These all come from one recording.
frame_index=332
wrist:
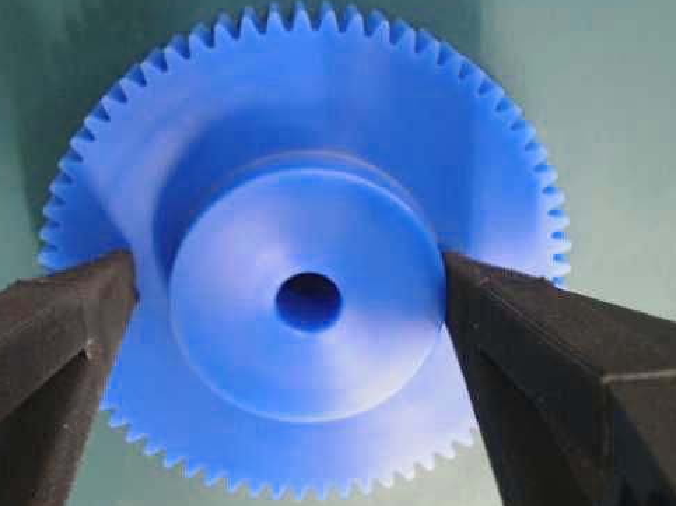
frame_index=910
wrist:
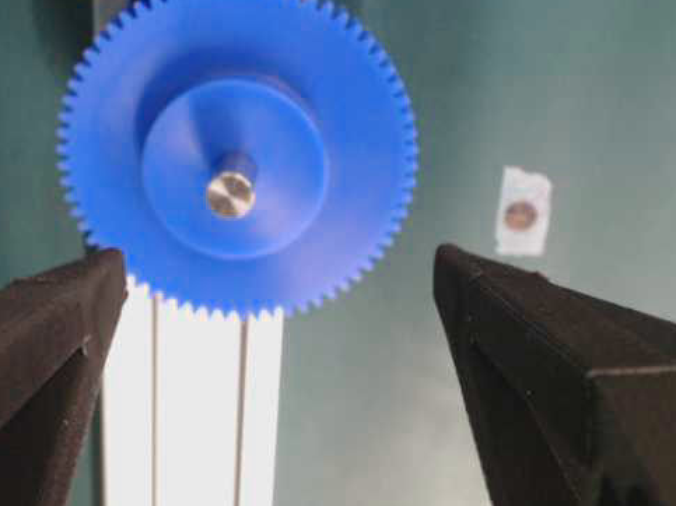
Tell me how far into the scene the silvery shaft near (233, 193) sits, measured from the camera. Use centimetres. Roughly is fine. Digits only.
23
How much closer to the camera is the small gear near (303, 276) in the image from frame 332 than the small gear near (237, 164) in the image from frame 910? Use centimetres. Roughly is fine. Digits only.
6
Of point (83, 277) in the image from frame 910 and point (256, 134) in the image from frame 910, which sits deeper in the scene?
point (256, 134) in the image from frame 910
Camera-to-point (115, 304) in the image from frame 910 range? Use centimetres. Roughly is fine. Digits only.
16
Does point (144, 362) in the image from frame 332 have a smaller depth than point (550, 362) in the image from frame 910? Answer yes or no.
No
